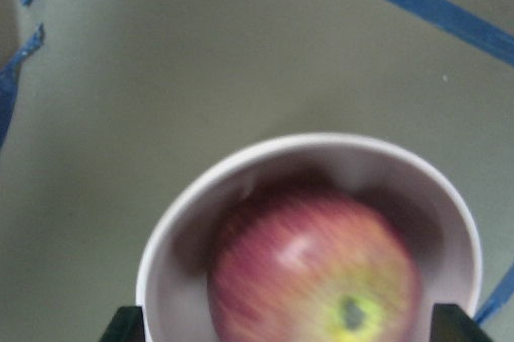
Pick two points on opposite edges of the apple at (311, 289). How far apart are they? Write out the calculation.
True size ≈ 7.6 cm
Edges: (208, 265), (416, 314)
Size in pixels = √((416 − 208)² + (314 − 265)²) = 214 px
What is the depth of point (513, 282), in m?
0.228
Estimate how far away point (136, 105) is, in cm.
19.4
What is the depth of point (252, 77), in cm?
19.1
